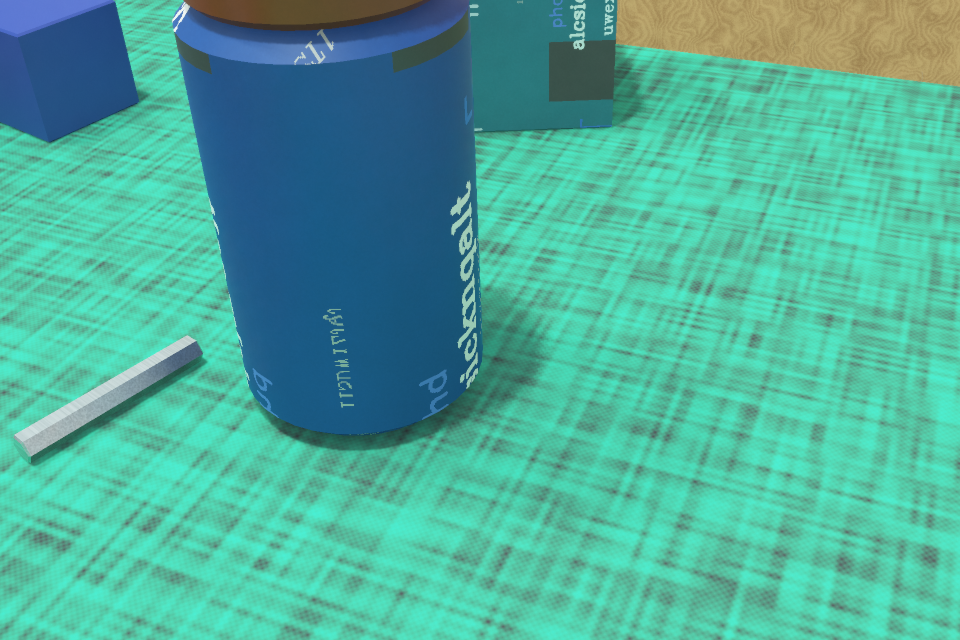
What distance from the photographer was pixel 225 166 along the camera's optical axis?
226 mm

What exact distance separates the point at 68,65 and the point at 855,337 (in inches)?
11.90

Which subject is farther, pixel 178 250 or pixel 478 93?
pixel 478 93

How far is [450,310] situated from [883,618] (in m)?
0.12

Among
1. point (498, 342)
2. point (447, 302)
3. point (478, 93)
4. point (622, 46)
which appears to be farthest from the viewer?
point (622, 46)

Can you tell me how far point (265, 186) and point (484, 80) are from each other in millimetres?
187

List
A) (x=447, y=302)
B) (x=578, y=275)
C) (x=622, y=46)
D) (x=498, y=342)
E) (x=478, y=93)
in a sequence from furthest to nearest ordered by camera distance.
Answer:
(x=622, y=46), (x=478, y=93), (x=578, y=275), (x=498, y=342), (x=447, y=302)

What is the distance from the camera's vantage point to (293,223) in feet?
0.74

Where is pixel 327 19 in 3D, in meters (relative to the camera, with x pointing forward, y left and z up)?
(0.202, 0.029, 0.057)

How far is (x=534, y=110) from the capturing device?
1.314 ft

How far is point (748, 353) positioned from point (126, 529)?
16.7 cm

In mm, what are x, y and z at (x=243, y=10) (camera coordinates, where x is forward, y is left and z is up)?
(203, 45, 59)

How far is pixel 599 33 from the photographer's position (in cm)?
38.3

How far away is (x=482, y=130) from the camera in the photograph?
405mm

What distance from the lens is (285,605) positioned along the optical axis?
0.744 feet

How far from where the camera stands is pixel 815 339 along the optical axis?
0.30 meters

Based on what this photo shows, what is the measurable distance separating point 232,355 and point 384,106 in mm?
112

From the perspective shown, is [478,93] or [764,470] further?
[478,93]

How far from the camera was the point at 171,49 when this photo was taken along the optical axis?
485mm

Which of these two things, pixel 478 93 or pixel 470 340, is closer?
pixel 470 340

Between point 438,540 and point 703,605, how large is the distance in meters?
0.06

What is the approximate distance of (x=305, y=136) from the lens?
21.4cm

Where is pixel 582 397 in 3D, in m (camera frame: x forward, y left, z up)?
(0.279, -0.027, -0.020)
